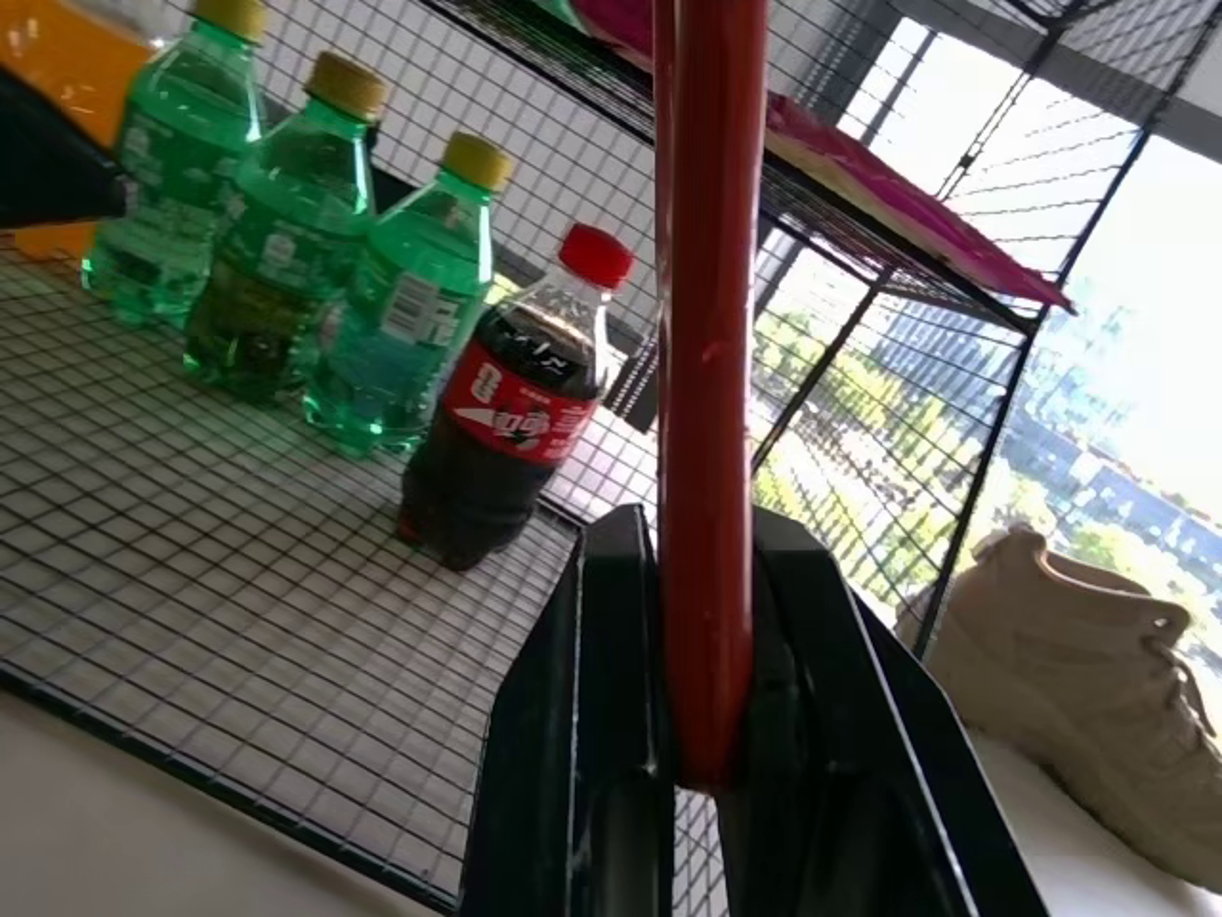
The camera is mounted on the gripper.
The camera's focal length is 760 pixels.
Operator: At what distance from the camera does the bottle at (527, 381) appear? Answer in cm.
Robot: ~29.6 cm
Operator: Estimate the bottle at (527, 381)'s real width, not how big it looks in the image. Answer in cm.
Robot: ~5.8 cm
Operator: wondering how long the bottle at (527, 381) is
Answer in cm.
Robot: ~15.1 cm
